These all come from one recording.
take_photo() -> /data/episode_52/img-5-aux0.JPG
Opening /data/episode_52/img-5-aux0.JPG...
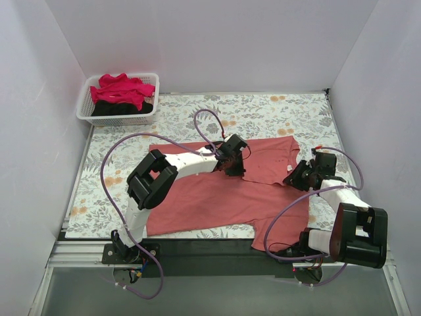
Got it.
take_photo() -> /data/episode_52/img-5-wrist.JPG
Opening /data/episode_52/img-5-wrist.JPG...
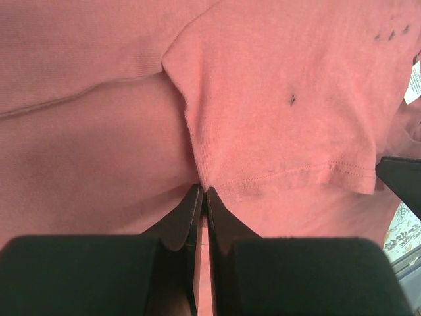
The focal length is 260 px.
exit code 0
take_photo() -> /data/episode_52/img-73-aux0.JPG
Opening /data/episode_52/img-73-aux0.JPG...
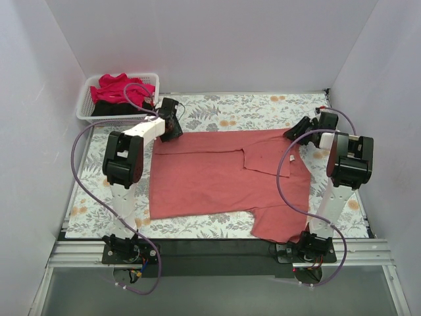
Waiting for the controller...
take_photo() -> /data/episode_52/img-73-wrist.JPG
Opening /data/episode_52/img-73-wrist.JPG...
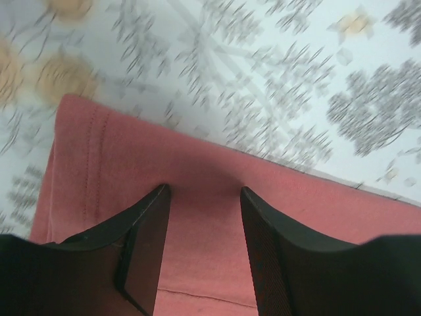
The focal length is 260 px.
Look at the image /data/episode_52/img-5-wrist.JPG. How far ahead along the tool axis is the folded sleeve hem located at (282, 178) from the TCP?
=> 2.6 centimetres
